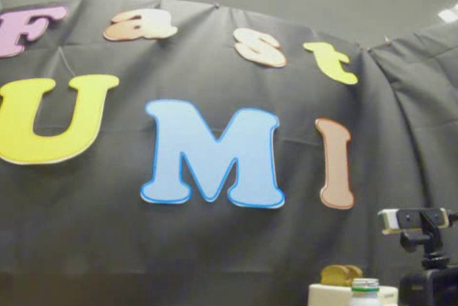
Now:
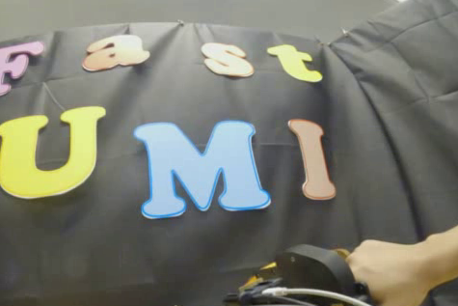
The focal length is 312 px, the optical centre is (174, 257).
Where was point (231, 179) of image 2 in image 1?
[245, 171]
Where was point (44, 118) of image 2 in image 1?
[52, 82]
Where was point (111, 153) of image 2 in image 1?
[117, 125]
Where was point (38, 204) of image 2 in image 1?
[28, 171]
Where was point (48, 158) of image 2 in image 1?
[48, 124]
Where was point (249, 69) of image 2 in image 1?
[281, 61]
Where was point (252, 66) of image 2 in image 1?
[285, 57]
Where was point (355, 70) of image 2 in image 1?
[392, 80]
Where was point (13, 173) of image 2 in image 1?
[8, 135]
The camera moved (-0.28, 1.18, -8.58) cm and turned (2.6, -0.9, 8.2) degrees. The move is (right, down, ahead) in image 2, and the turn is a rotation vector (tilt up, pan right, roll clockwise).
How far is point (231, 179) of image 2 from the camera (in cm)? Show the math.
In image 1: (245, 171)
Lens distortion: too large to triangulate
Estimated depth ≈ 85.3 cm
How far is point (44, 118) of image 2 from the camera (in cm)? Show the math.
In image 1: (52, 82)
Lens distortion: too large to triangulate
Estimated depth ≈ 81.0 cm
